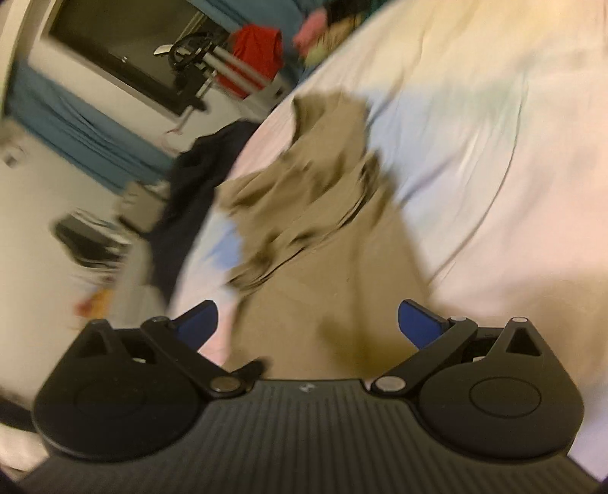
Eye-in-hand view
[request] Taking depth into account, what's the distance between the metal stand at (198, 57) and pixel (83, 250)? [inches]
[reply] 52.3 inches
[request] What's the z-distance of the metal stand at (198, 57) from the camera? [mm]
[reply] 871 millimeters
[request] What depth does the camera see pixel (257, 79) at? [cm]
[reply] 112.0 centimeters
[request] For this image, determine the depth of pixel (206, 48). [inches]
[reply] 36.2 inches
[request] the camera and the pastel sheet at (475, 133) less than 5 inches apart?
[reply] No
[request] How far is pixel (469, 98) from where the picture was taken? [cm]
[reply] 23.9 centimeters
